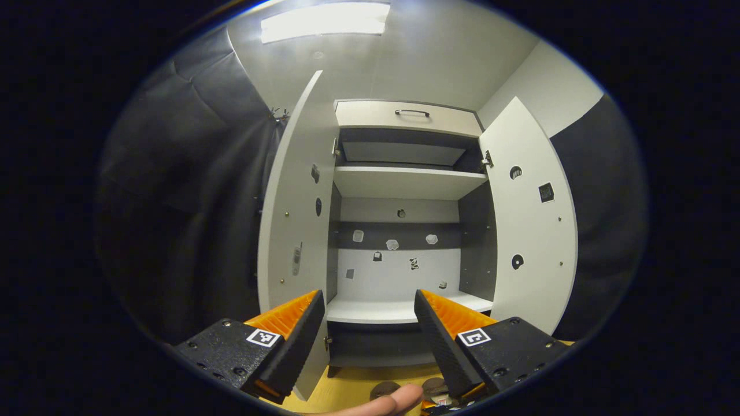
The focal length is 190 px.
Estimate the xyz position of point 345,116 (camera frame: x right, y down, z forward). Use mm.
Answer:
(-78, -356, 532)

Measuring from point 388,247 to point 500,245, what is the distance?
397 millimetres

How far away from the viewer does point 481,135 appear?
18.87 inches

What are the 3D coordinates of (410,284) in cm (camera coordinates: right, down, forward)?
(15.7, 31.4, 63.8)

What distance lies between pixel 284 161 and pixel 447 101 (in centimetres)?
182.0

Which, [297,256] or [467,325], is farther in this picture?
[297,256]

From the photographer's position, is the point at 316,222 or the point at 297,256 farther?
the point at 316,222

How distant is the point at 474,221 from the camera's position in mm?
565

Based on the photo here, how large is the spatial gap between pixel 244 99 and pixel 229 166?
1.188ft

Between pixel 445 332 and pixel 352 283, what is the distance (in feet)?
2.029

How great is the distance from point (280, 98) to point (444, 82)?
1.432m

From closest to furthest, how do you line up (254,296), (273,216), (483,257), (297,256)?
(273,216) < (297,256) < (483,257) < (254,296)

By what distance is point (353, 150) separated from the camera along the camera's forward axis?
66.6 centimetres

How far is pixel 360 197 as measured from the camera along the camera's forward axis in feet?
2.354

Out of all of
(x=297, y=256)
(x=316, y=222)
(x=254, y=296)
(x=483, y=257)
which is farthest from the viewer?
(x=254, y=296)

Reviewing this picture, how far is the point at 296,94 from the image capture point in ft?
3.855

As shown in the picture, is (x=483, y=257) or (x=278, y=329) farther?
(x=483, y=257)

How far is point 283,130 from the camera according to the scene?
885mm

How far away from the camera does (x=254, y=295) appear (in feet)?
1.956

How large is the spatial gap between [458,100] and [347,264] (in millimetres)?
1816

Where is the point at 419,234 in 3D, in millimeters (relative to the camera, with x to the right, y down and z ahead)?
(191, 101, 680)

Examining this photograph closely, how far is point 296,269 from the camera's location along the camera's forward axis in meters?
0.239

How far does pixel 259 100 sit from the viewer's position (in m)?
0.649
